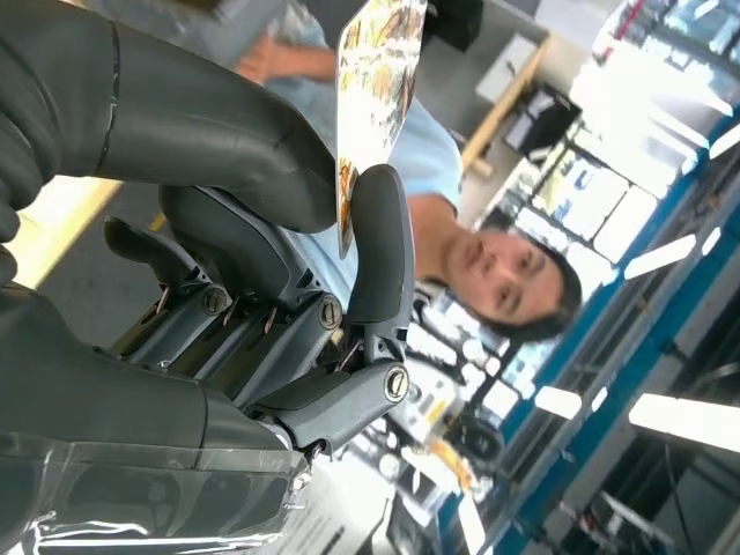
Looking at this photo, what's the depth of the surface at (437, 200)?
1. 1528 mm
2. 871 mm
2.

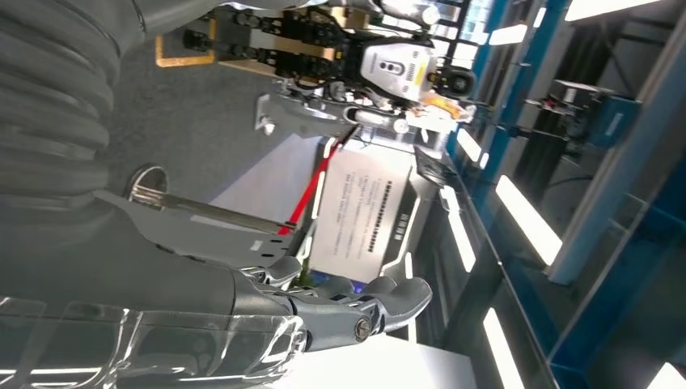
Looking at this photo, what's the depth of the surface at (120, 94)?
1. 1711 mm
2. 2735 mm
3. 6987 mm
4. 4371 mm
1.

